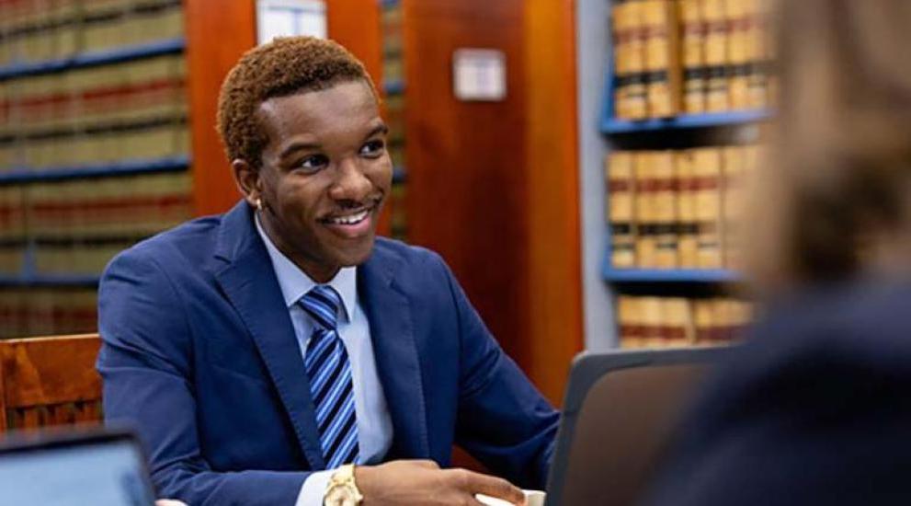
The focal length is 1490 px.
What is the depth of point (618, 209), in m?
4.545
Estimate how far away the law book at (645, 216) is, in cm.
448.0
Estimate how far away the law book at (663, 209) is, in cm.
443.0
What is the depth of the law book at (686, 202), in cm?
437.9
